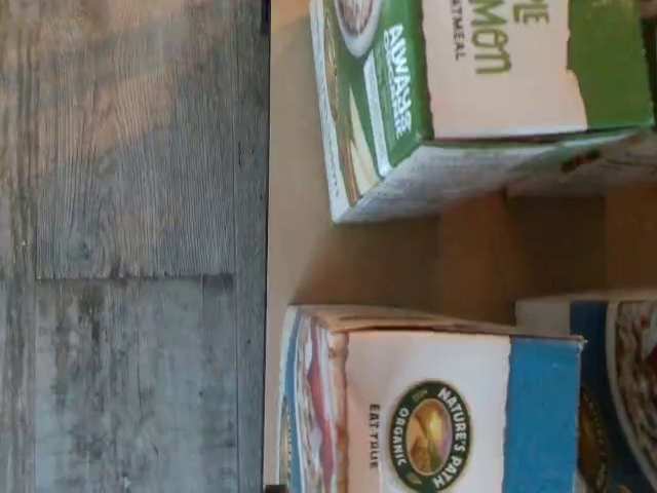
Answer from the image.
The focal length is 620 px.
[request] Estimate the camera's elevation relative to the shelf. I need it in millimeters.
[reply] about 354mm
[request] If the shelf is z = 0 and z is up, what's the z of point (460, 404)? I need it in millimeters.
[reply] about 197mm
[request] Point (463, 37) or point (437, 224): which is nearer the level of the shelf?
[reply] point (437, 224)
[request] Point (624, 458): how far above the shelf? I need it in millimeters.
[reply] about 113mm
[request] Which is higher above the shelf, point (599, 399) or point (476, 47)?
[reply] point (476, 47)
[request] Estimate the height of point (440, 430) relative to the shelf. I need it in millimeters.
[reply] about 197mm
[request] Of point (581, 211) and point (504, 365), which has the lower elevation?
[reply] point (581, 211)
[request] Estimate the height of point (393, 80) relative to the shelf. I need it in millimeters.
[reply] about 189mm
